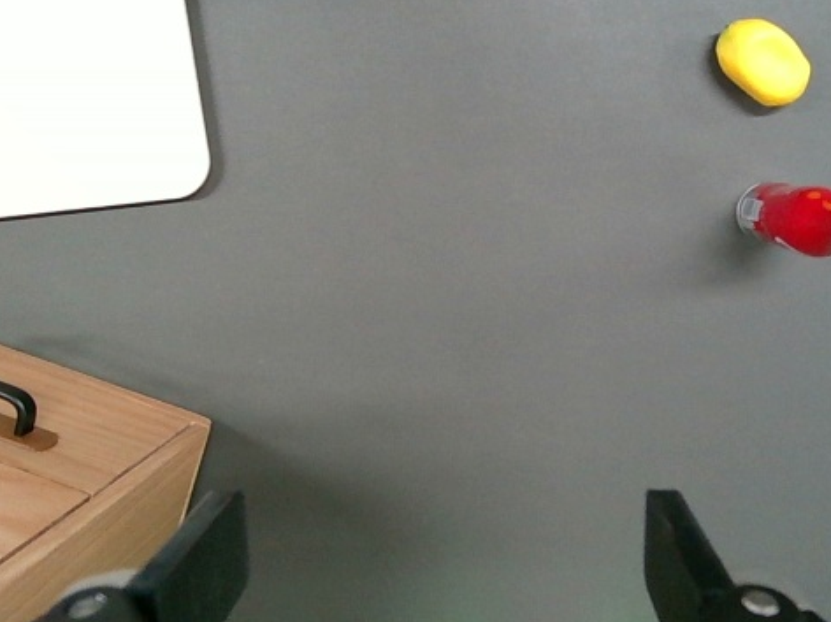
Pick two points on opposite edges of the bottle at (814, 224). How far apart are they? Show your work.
Actual span ~ 4.9 cm
Opposite edges: (812, 257), (817, 187)
Apparent span = sqrt((817 - 812)**2 + (257 - 187)**2) = 70 px
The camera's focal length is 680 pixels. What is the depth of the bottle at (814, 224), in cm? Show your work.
Distance from the camera = focal length * actual span / apparent span = 680 * 4.9 / 70 = 47.6 cm
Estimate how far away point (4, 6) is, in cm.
58.2
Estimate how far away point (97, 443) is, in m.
0.53
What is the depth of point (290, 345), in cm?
62.3
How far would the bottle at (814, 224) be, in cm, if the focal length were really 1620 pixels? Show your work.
Distance from the camera = focal length * actual span / apparent span = 1620 * 4.9 / 70 = 113.4 cm
